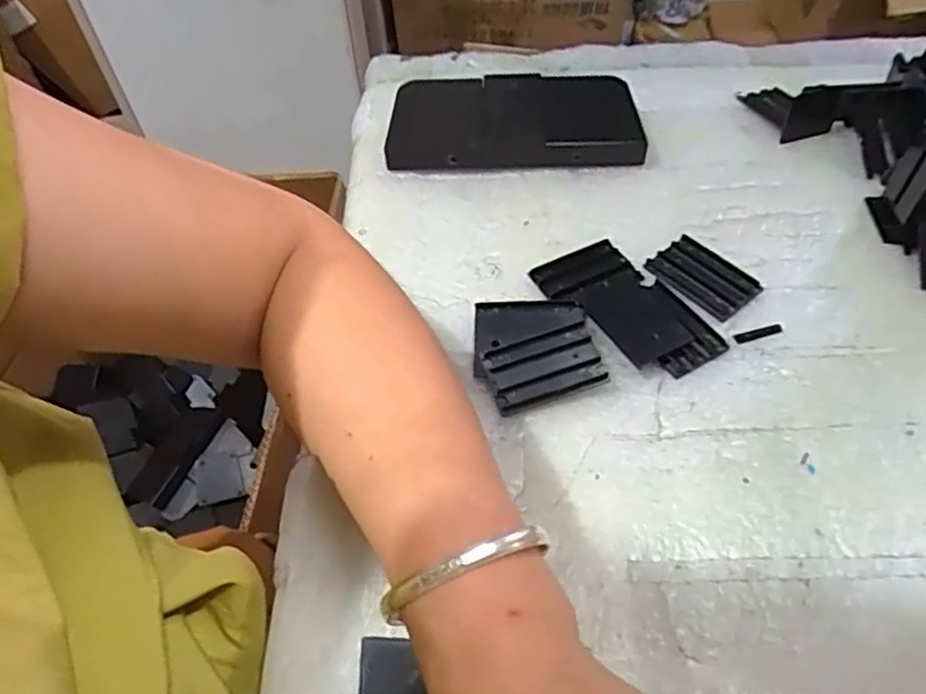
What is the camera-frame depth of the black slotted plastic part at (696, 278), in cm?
37.4
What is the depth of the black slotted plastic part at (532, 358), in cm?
34.1
